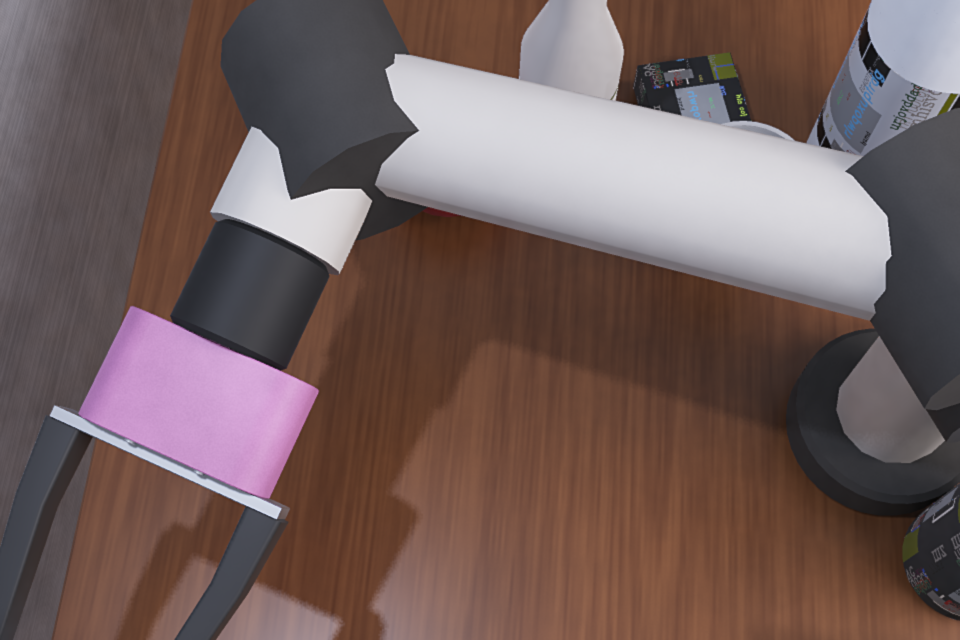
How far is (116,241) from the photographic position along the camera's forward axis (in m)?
1.279

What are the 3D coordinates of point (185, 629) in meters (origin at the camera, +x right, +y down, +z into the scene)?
(-0.128, 0.134, 0.539)

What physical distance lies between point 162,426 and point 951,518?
414 millimetres

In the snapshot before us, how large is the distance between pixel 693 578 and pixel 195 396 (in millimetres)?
340

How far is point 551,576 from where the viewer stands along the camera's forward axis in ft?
2.425

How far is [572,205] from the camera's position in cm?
52.6

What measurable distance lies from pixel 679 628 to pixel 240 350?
333mm

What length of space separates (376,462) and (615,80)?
273 millimetres

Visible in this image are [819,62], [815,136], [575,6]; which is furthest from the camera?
[819,62]

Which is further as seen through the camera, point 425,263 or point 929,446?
point 425,263

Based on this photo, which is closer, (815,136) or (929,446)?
(929,446)

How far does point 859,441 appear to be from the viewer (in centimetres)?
72.9

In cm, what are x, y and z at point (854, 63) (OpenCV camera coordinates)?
(22.3, -15.2, 73.7)

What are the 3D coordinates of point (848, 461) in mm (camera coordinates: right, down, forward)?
(218, 84, 732)

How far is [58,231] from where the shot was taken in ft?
3.666

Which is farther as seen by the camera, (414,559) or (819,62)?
(819,62)

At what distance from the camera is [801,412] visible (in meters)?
0.746

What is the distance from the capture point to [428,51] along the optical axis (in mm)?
891

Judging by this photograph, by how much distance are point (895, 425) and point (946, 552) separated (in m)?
0.073

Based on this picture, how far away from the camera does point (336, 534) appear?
2.457 ft

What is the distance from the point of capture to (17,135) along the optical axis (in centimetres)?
101.2

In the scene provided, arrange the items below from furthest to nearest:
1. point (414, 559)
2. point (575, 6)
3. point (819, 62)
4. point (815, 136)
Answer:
1. point (819, 62)
2. point (815, 136)
3. point (414, 559)
4. point (575, 6)

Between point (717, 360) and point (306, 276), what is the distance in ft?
1.101
